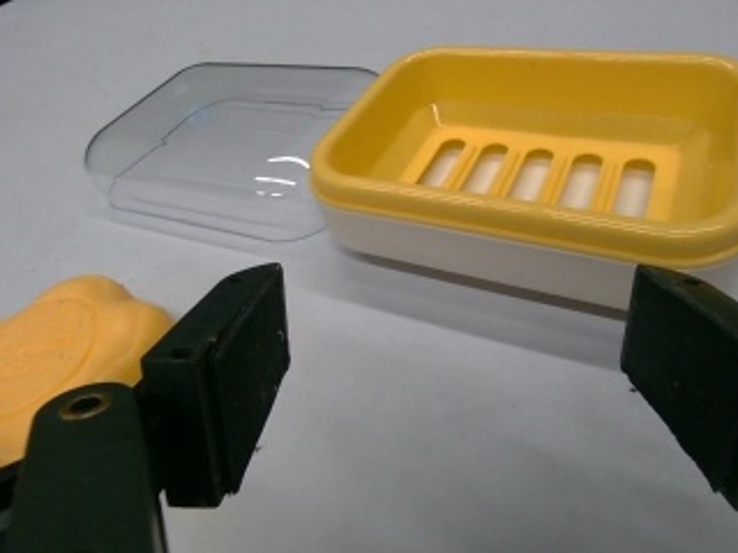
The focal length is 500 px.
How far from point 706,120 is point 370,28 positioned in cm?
22.1

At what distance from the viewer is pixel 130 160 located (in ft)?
0.86

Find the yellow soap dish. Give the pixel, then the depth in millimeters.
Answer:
[547,162], 181 millimeters

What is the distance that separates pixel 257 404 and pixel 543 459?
0.243ft

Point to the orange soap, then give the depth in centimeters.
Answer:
(21, 355), 13.6 centimeters

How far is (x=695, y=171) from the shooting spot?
0.15 m

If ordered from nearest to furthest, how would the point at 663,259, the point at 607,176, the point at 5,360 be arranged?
the point at 663,259 < the point at 5,360 < the point at 607,176

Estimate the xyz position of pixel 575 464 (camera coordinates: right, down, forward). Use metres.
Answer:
(0.049, 0.045, 0.116)

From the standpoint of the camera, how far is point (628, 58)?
0.533 ft

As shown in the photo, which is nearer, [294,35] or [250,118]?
[250,118]

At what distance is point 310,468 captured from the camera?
13.2 cm

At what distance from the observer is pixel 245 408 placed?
3.06 inches

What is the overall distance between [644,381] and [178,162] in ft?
0.77

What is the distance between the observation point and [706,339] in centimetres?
7.1

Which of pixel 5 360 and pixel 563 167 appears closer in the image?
pixel 5 360

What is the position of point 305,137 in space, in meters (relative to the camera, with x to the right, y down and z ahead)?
(-0.030, -0.067, 0.243)

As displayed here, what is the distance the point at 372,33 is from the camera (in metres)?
0.31

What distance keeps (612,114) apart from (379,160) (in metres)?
0.09

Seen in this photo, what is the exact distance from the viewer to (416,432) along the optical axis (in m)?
0.13
